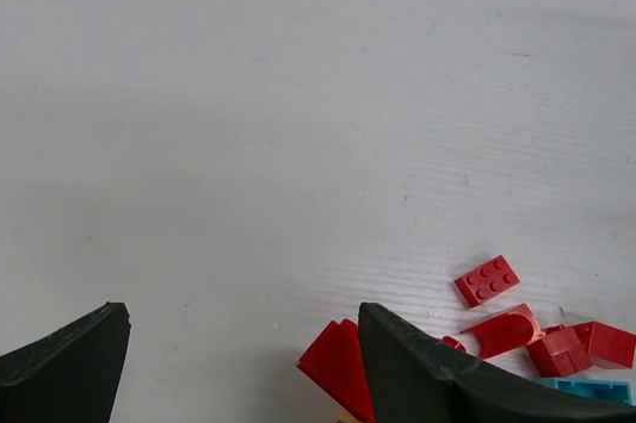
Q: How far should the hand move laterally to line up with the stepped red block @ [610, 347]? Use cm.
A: Right by 16.2 centimeters
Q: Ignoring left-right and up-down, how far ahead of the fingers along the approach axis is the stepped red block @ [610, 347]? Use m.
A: ~0.017 meters
